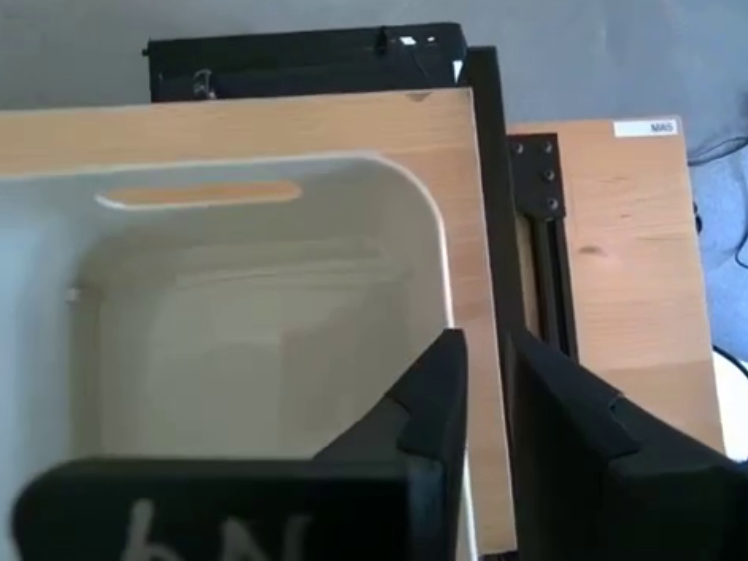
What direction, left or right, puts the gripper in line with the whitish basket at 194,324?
Left.
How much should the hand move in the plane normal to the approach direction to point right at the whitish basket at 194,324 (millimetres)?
The gripper should go 105mm left and 36mm down.
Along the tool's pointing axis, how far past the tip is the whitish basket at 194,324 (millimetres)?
Roughly 92mm ahead of the tips.
